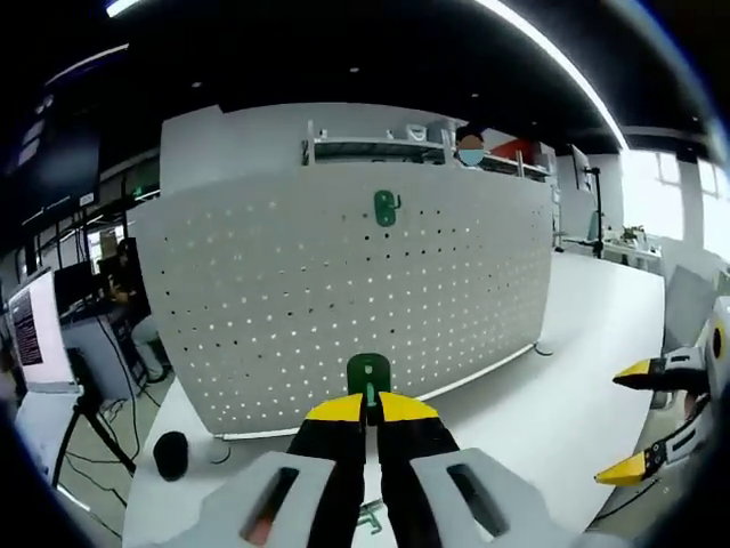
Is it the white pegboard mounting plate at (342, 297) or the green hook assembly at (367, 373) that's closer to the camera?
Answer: green hook assembly
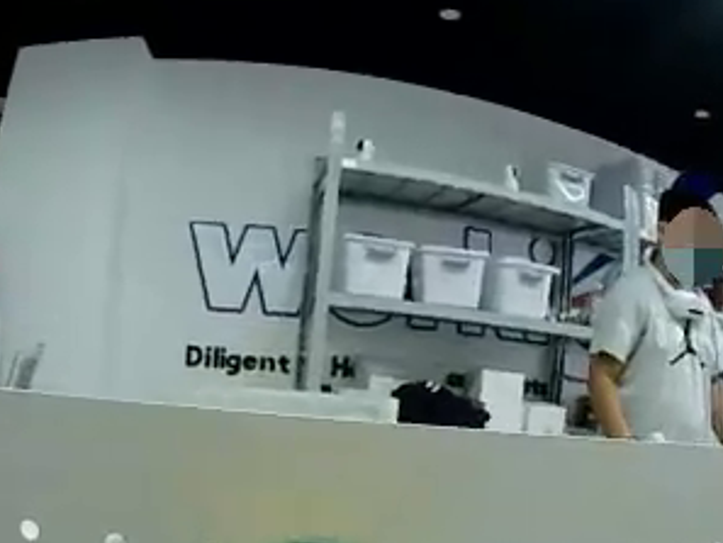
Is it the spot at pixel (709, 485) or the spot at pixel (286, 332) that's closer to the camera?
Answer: spot at pixel (709, 485)
